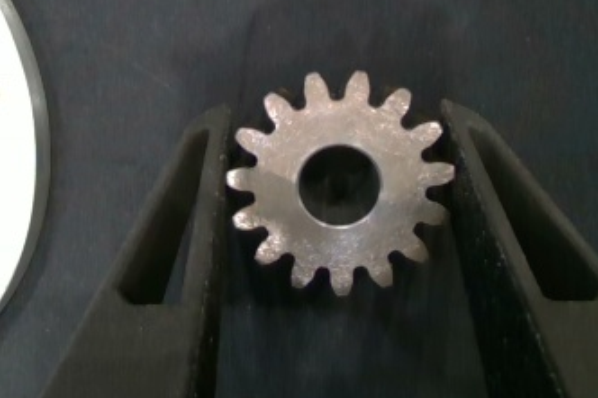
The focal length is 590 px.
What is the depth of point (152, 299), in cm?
8.5
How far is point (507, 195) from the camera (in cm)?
9.8
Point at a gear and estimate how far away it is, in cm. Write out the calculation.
Pixel: (339, 126)
Opposite edges: (324, 266), (358, 73)
Apparent size = sqrt((358 - 324)^2 + (266 - 73)^2) = 196 px
Actual size ≈ 3.7 cm
Depth = focal length * actual size / apparent size = 590 * 3.7 / 196 = 11.1 cm
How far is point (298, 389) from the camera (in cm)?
13.7
